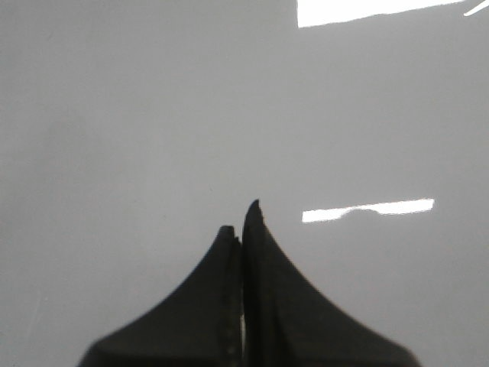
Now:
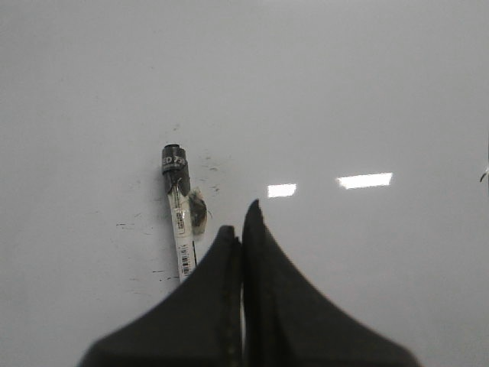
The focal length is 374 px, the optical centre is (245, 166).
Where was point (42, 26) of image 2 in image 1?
[118, 156]
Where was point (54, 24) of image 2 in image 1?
[128, 154]
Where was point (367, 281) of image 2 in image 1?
out of view
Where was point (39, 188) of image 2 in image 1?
[116, 302]
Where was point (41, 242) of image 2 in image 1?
hidden
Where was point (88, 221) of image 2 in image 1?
hidden
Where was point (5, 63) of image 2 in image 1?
[88, 190]
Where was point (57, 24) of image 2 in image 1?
[131, 154]
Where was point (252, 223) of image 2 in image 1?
on the gripper
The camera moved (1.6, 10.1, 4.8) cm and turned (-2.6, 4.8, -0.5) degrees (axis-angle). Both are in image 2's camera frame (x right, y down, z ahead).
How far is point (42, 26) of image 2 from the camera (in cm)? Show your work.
In image 1: (118, 156)
Lens distortion: small
Corrected for the turn = (118, 156) rotated by (2.6, -4.8, 0.5) degrees = (82, 137)
Parallax in y = 137 - 26 = 111 px
Pixels from centre = 137 - 166 = -29 px
Depth = (focal length · move down - pixels from centre · move ahead) / parallax = (374 · 10.1 - (-29) · 4.8) / 111 = (3777.4 - (-139.2)) / 111 = 3916.6 / 111 = 35.3 cm
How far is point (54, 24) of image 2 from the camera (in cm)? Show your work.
In image 1: (128, 154)
Lens distortion: small
Corrected for the turn = (128, 154) rotated by (2.6, -4.8, 0.5) degrees = (92, 135)
Parallax in y = 135 - 24 = 111 px
Pixels from centre = 135 - 166 = -31 px
Depth = (focal length · move down - pixels from centre · move ahead) / parallax = (374 · 10.1 - (-31) · 4.8) / 111 = (3777.4 - (-148.8)) / 111 = 3926.2 / 111 = 35.4 cm
